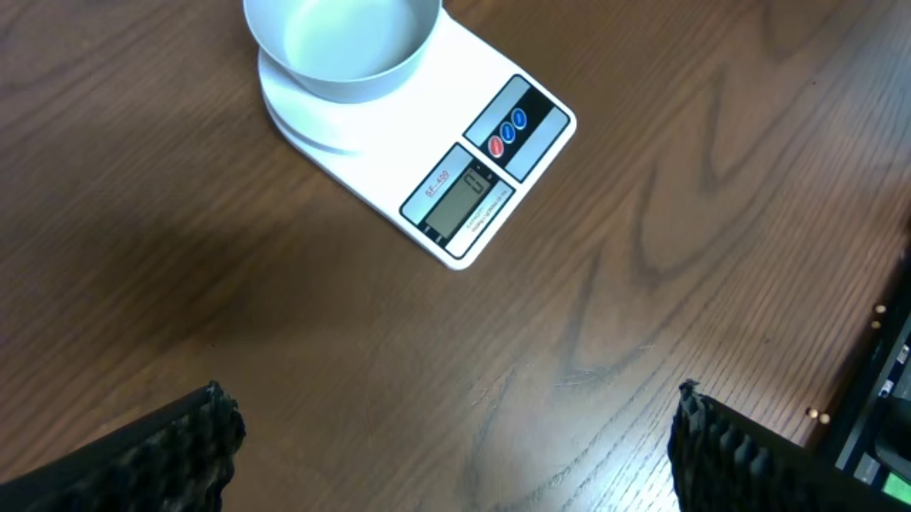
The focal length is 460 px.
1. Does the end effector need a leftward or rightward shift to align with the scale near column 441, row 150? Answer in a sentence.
For the scale near column 441, row 150, it's left.
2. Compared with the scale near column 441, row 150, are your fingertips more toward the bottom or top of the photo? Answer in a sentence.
The fingertips are closer to the bottom edge than the scale near column 441, row 150.
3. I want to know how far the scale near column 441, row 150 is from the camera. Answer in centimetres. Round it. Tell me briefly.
Approximately 33 centimeters.
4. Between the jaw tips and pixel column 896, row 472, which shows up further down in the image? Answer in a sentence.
Pixel column 896, row 472 is further down in the image.
